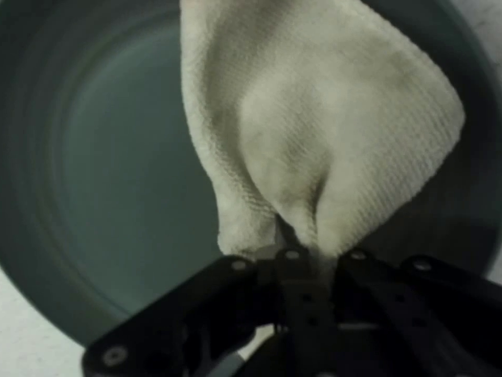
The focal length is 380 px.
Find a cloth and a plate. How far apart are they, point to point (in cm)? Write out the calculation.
Cloth: pixel (301, 115), depth ≈ 15.3 cm
Plate: pixel (129, 157), depth ≈ 20.6 cm
Difference in the image plane ≈ 8.4 cm
Depth difference = 20.6 − 15.3 = 5.3 cm
Straight-line distance = √(difference in the image plane² + depth difference²) = √(8.4² + 5.3²) = 9.9 cm
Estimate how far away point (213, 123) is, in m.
0.16
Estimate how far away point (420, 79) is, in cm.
13.5
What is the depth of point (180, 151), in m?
0.20
